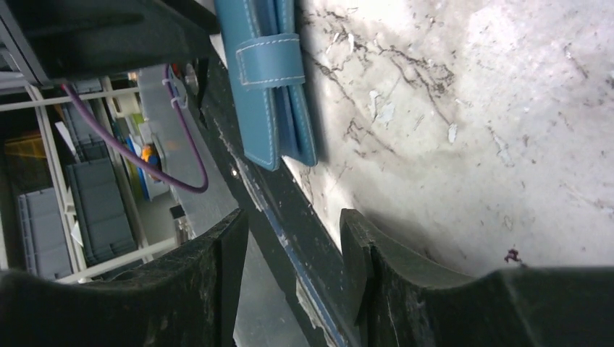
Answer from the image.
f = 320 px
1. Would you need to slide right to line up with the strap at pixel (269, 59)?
no
